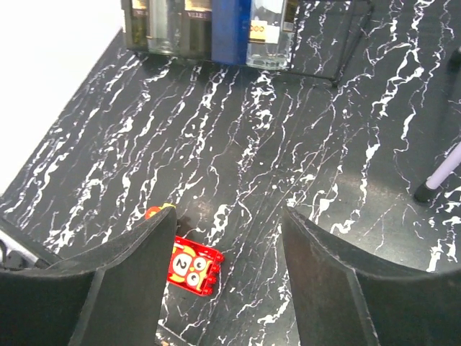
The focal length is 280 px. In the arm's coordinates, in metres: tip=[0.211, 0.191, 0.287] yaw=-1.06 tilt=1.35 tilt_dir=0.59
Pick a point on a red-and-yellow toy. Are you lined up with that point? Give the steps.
Red-and-yellow toy: pixel (194, 268)
Going straight down, the gripper lands at: (294, 277)
Error right in the image ≈ -0.137 m
Error up in the image ≈ 0.014 m
Image right, in the arm's axes = (cos(yaw), sin(yaw)) = (cos(-1.06), sin(-1.06)) = (0.489, -0.872)
Image up, in the arm's axes = (-sin(yaw), cos(yaw)) = (0.872, 0.489)
Move = error right * image right + error up * image up = -0.137 * (0.489, -0.872) + 0.014 * (0.872, 0.489) = (-0.055, 0.126) m
Goal = tip + move = (0.211, 0.191) + (-0.055, 0.126) = (0.156, 0.317) m
Distance to move = sqrt((-0.055)^2 + 0.126^2) = 0.137 m
Lined up (within 0.02 m)? 0.137 >= 0.02, so no
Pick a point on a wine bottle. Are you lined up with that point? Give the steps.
Wine bottle: pixel (272, 16)
Going straight down, the gripper lands at: (294, 277)
Error right in the image ≈ 0.015 m, after correcting for the viewing angle (in raw pixels, the point is left of the landing spot)
Error up in the image ≈ 0.402 m
Image right, in the arm's axes = (cos(yaw), sin(yaw)) = (cos(-1.06), sin(-1.06)) = (0.489, -0.872)
Image up, in the arm's axes = (-sin(yaw), cos(yaw)) = (0.872, 0.489)
Move = error right * image right + error up * image up = 0.015 * (0.489, -0.872) + 0.402 * (0.872, 0.489) = (0.358, 0.183) m
Goal = tip + move = (0.211, 0.191) + (0.358, 0.183) = (0.569, 0.374) m
Distance to move = sqrt(0.358^2 + 0.183^2) = 0.402 m
Lined up (within 0.02 m)? 0.402 >= 0.02, so no
